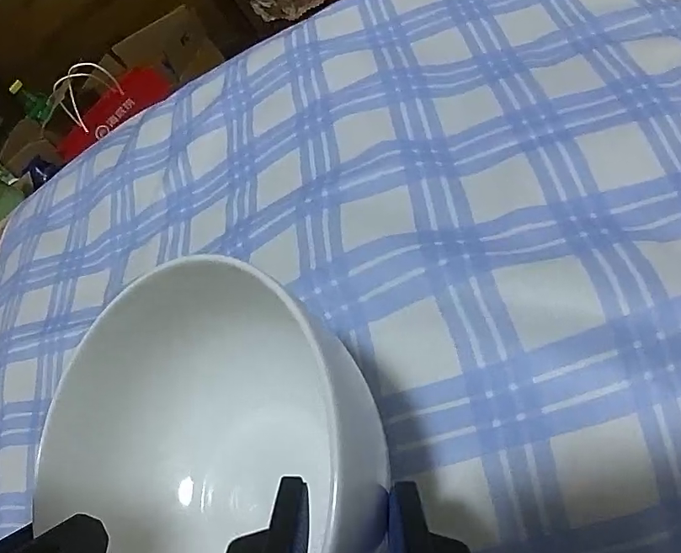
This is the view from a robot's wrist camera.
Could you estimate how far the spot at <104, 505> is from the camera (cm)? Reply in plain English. Looking through the camera, the spot at <104, 505> is about 16.6 cm away.
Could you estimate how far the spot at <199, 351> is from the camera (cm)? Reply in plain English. Looking through the camera, the spot at <199, 351> is about 17.9 cm away.
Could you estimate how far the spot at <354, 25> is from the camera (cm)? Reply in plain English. Looking through the camera, the spot at <354, 25> is about 29.6 cm away.
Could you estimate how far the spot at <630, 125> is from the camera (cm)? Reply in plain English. Looking through the camera, the spot at <630, 125> is about 18.2 cm away.
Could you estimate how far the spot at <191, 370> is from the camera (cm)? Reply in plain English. Looking through the camera, the spot at <191, 370> is about 18.1 cm away.
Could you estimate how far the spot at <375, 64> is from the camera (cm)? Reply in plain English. Looking through the camera, the spot at <375, 64> is about 26.8 cm away.
